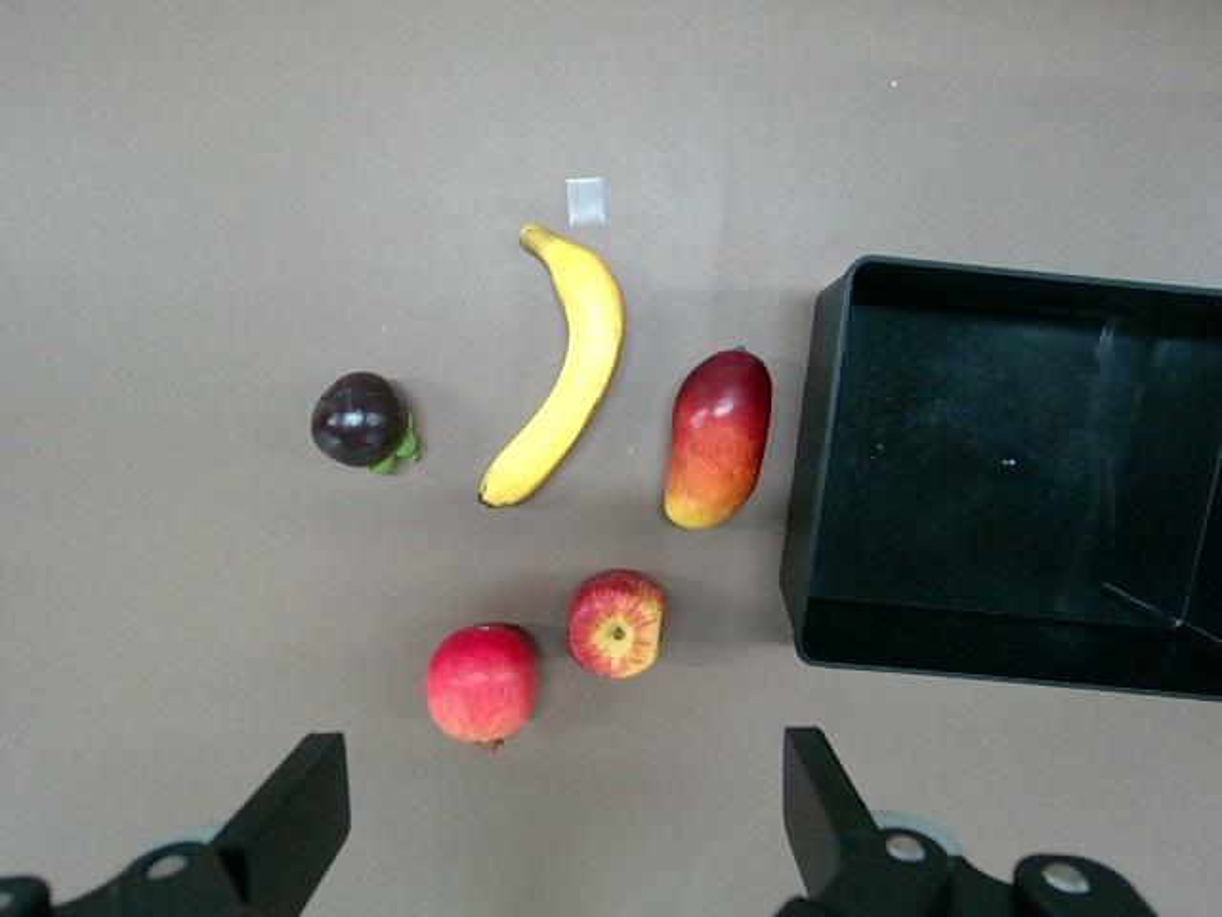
Which horizontal direction in the frame leads the black box at pixel (808, 478) to the dark purple fruit at pixel (361, 419)?
left
If the round red fruit at pixel (482, 682) were picked up and set down at the red mango, which way would it have moved across the image: left or right?
right
Keeping the yellow banana where it is, which way must the black box at pixel (808, 478) be moved to reach it, right or left?
left
